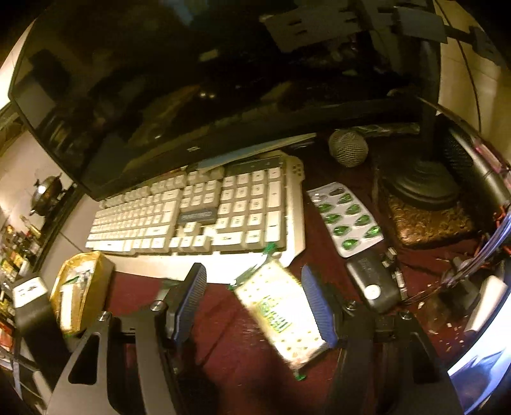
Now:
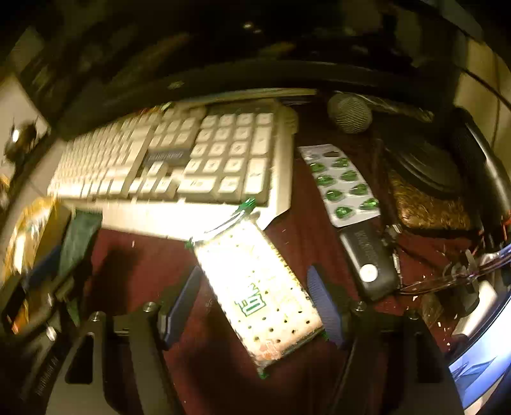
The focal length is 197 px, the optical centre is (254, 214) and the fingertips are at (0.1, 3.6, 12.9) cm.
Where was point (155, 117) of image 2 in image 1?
[180, 181]
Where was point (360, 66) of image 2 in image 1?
[349, 101]
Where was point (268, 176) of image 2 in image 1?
[284, 223]
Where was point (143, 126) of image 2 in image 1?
[171, 189]
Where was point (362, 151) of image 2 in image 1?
[364, 182]
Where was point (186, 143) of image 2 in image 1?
[213, 203]
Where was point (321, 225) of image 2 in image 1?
[332, 258]
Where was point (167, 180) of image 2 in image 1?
[201, 237]
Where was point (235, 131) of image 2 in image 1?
[251, 188]
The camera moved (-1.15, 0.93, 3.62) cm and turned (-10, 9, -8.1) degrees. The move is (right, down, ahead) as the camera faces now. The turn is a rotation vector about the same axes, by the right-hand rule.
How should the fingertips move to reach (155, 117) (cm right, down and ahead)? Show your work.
Match in image 1: (180, 181)
Lens distortion: too large to triangulate
Estimated depth: about 20.7 cm
Right of the camera: about -12.8 cm
Down from the camera: about -12.5 cm
Offset = (right, down, depth) - fingertips = (-12.8, -12.5, 20.7) - (0.1, 3.6, 12.9) = (-12.9, -16.1, 7.8) cm
Between the fingers? no
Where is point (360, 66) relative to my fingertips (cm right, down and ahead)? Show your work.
Match in image 1: (349, 101)
Lens distortion: too large to triangulate
Estimated depth: about 14.7 cm
Right of the camera: about 11.7 cm
Down from the camera: about -16.4 cm
Offset = (right, down, depth) - fingertips = (11.7, -16.4, 14.7) - (0.1, 3.6, 12.9) = (11.6, -20.0, 1.8) cm
Between the fingers? no
